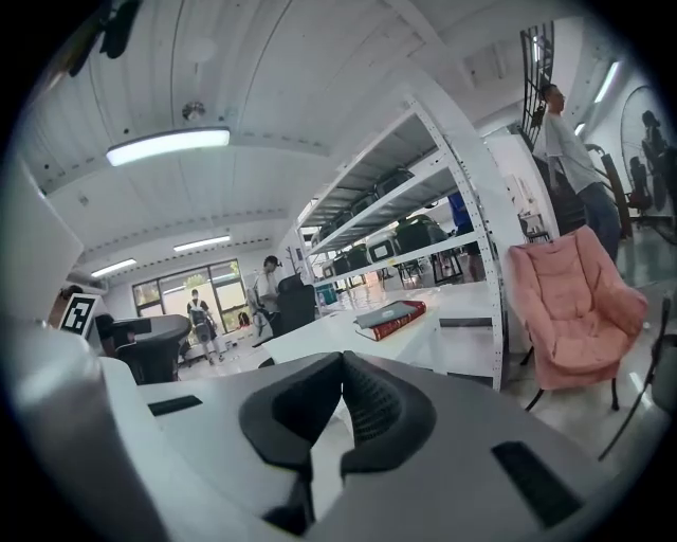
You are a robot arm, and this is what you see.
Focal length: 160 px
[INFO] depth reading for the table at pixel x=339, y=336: 753 mm
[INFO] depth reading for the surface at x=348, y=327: 830 mm
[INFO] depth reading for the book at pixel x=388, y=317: 587 mm
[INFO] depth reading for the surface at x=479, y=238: 669 mm
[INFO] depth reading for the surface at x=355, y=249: 1644 mm
